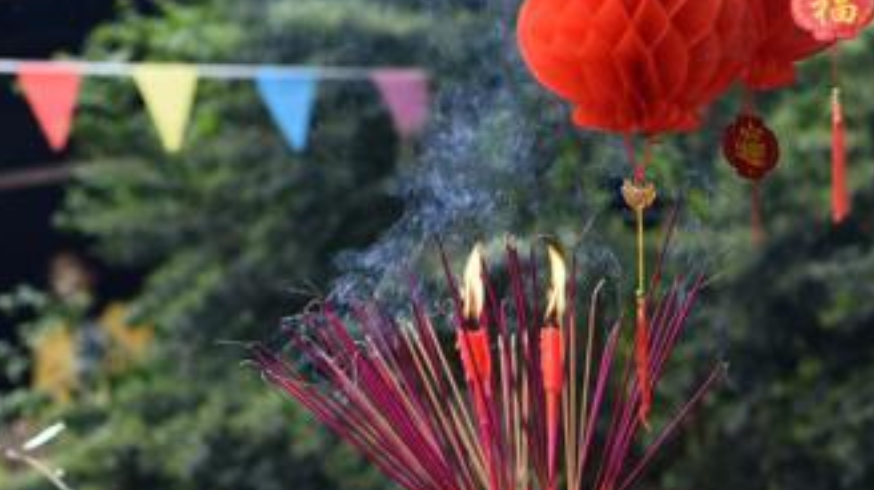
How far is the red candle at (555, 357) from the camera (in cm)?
699.0
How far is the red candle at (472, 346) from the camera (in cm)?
706.5
